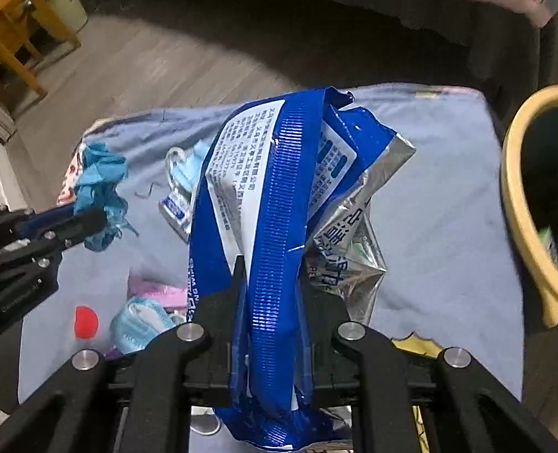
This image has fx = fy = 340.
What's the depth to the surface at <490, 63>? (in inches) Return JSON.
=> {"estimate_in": 15.8}
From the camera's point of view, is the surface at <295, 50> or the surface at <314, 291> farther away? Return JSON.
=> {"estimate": "surface at <295, 50>"}
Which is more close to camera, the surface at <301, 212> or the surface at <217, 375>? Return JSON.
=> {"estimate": "surface at <217, 375>"}
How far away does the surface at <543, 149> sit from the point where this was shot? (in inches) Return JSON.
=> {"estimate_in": 12.2}
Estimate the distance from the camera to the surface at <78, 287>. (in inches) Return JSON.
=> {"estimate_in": 12.7}
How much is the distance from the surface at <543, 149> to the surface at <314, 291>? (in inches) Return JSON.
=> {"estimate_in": 15.2}
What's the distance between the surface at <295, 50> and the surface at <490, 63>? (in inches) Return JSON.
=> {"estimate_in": 18.1}
